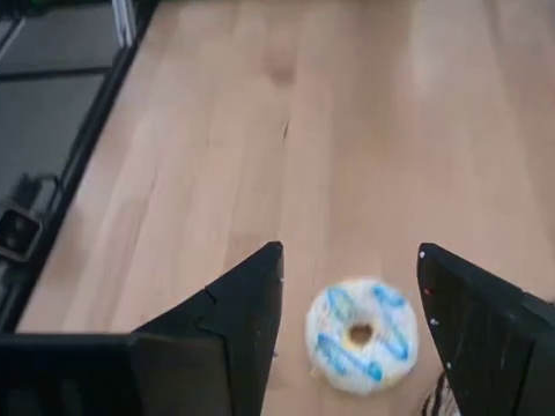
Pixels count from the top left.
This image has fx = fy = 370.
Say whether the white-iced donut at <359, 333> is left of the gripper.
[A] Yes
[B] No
B
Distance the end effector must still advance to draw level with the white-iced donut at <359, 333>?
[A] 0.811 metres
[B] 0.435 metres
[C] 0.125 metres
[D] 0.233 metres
C
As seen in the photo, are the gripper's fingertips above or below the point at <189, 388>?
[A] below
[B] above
B
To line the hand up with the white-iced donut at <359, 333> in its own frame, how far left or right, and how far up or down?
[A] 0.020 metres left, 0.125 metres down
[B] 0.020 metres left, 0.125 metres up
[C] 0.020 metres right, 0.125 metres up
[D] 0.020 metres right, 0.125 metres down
D
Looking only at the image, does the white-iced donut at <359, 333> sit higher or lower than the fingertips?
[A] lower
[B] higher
A
